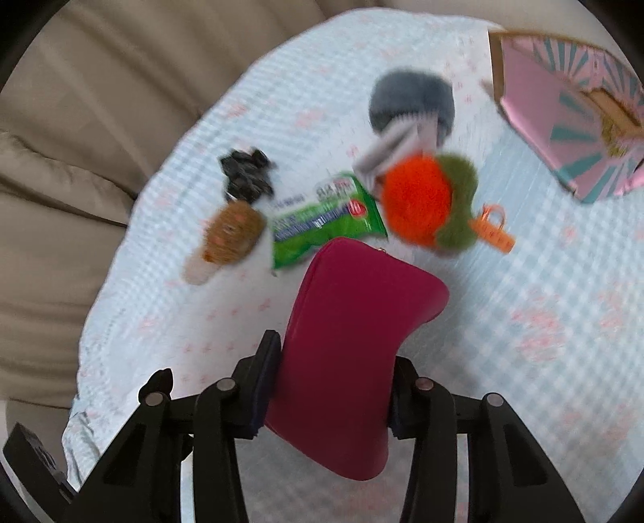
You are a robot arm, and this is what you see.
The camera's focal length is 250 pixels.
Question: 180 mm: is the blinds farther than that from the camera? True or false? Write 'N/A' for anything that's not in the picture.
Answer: N/A

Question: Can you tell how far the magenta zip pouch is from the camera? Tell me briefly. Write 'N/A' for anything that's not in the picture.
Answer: Looks like 84 mm.

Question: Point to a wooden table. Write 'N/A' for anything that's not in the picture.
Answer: N/A

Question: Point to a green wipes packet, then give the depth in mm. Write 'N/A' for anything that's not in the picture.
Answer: (326, 219), 210 mm

